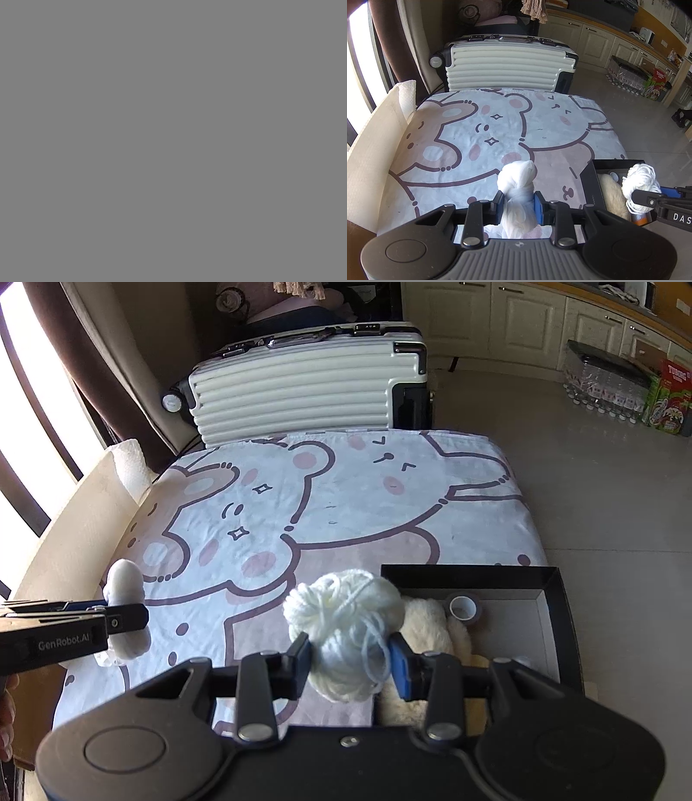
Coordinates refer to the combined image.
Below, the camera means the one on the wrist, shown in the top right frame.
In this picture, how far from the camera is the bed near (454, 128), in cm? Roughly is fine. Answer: Roughly 45 cm from the viewpoint.
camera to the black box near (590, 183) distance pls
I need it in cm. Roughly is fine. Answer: 34 cm, roughly.
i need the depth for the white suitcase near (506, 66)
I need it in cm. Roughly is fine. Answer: Estimated at 51 cm.
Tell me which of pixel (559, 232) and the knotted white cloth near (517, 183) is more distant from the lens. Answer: Looks like the knotted white cloth near (517, 183).
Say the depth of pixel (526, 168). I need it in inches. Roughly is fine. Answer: 6 in or so.
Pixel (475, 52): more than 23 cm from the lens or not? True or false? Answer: true
